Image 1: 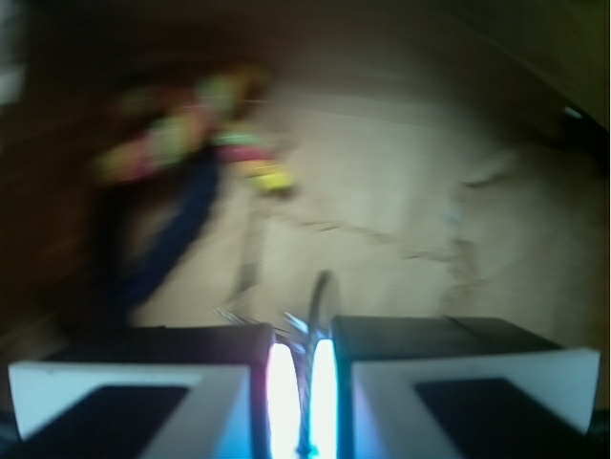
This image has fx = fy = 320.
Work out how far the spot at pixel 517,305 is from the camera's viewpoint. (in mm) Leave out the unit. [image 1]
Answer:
151
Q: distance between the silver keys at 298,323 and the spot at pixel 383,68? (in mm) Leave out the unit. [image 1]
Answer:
138
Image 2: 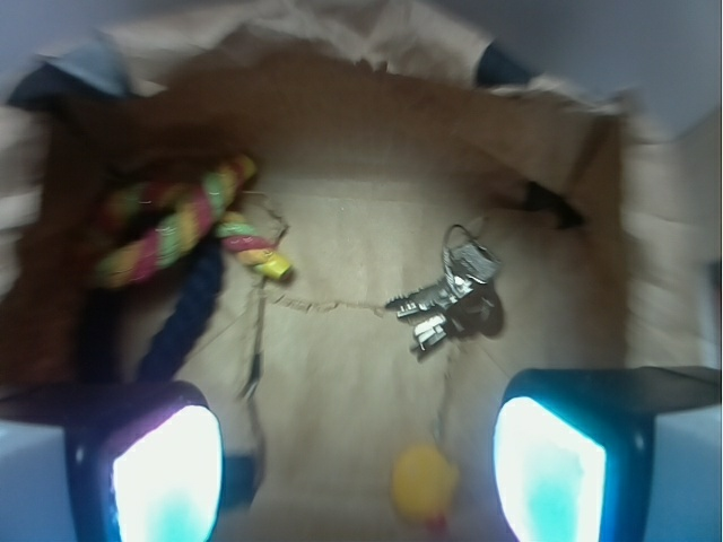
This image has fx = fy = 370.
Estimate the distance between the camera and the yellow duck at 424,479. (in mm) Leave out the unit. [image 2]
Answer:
165
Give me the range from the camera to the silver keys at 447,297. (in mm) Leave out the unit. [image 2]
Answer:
202
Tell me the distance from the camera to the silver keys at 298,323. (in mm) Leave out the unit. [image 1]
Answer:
162
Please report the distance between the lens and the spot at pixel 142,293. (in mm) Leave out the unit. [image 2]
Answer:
194
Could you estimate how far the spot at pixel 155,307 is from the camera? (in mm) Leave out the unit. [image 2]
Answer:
193
